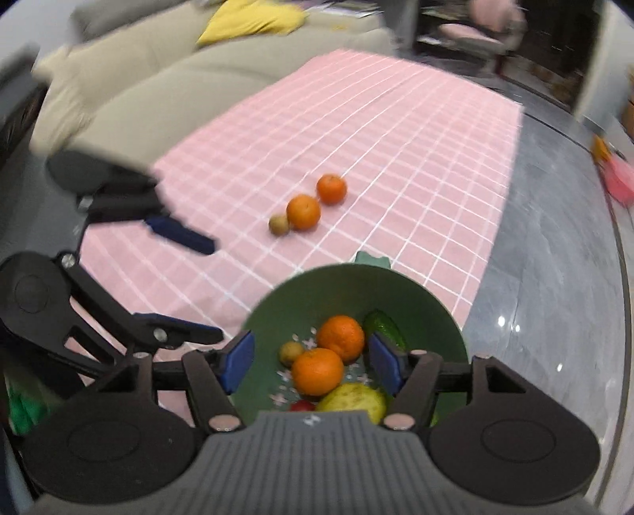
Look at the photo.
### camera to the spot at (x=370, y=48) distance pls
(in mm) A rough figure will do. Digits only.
1097

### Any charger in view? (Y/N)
N

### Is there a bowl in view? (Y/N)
Y

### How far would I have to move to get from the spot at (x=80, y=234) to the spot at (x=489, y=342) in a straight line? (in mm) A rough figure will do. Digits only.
866

